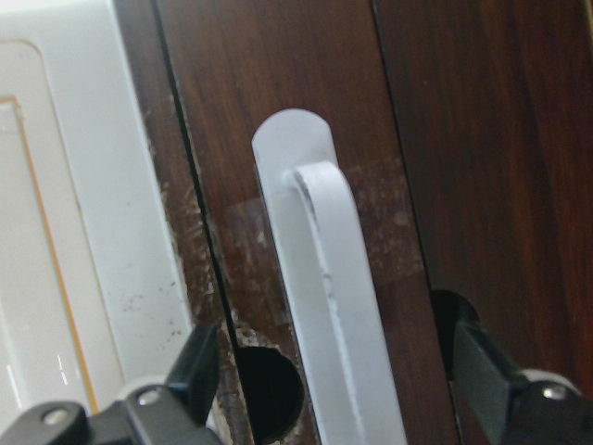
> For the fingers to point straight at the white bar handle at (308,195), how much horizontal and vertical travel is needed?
left by 10 mm, then up by 51 mm
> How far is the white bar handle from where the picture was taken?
131 mm
